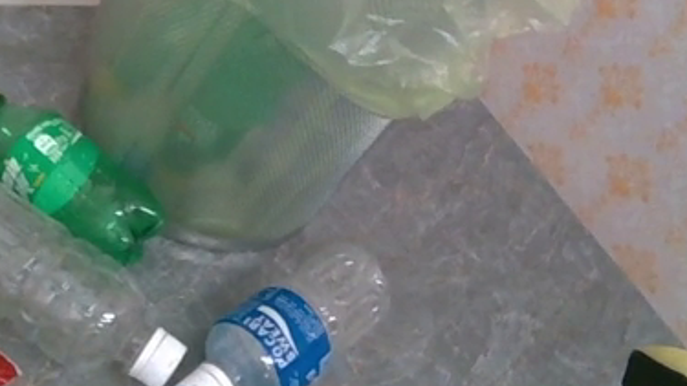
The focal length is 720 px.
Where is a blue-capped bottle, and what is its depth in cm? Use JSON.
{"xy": [270, 348], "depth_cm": 40.5}
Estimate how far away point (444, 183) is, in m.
0.68
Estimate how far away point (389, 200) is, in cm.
62.9
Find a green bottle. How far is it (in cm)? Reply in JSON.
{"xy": [33, 149], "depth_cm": 45.0}
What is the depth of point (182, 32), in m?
0.40
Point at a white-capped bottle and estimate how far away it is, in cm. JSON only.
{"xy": [37, 277], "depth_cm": 39.1}
